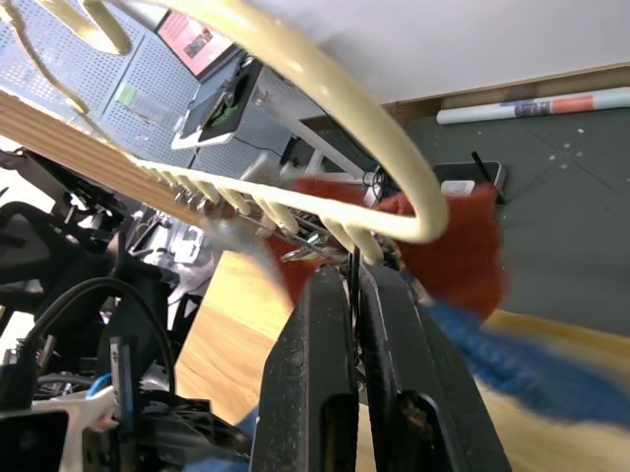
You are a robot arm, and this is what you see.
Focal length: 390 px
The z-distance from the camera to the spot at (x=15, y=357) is 7.1 in.
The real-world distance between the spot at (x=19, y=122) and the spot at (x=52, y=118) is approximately 1.3 in.
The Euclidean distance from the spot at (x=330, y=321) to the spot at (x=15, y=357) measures 7.3 in.
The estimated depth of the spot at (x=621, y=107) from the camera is 37.4 in.
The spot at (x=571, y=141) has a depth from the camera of 39.5 in.
